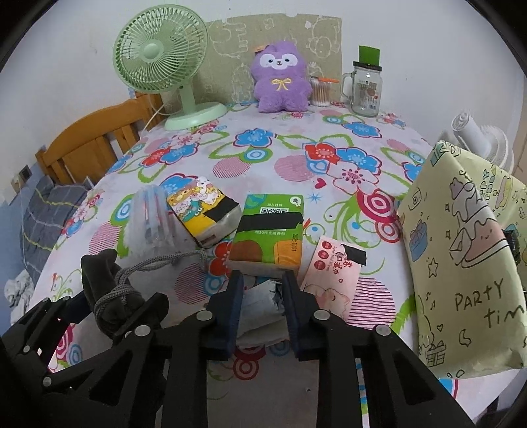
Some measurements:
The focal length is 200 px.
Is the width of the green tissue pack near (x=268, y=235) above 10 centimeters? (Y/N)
N
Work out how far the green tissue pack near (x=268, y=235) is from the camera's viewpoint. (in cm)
Its depth is about 15.3 centimeters.
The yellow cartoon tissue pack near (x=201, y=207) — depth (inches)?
Roughly 7.2 inches.
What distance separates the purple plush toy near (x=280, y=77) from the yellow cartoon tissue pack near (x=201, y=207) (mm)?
They're about 387 millimeters apart.
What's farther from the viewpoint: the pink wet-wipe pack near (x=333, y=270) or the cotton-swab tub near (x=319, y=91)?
The cotton-swab tub is deeper.
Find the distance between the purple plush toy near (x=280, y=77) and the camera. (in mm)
I'd say 374 millimeters.
